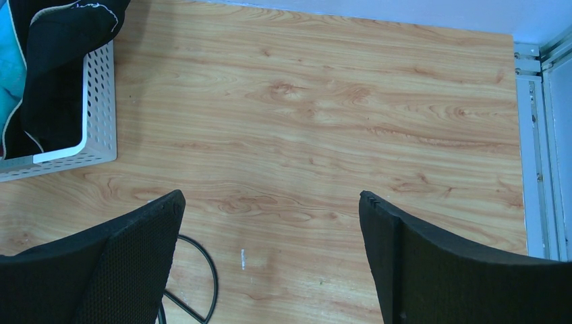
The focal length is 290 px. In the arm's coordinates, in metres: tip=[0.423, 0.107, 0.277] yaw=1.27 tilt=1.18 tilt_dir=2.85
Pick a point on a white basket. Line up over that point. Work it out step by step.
White basket: pixel (94, 151)
Spot straight below the gripper: (282, 232)
Error right in the image ≈ -0.246 m
Error up in the image ≈ 0.097 m
Image right, in the arm's axes = (cos(yaw), sin(yaw)) = (cos(1.27), sin(1.27)) = (0.296, 0.955)
Image up, in the arm's axes = (-sin(yaw), cos(yaw)) = (-0.955, 0.296)
Move = error right × image right + error up × image up = -0.246 × (0.296, 0.955) + 0.097 × (-0.955, 0.296) = (-0.165, -0.206) m
New position = tip + move = (0.423, 0.107) + (-0.165, -0.206) = (0.258, -0.099) m
Length of the move = √((-0.165)² + (-0.206)²) = 0.264 m
Lined up before moving (within 0.02 m)? 0.264 ≥ 0.02, so no
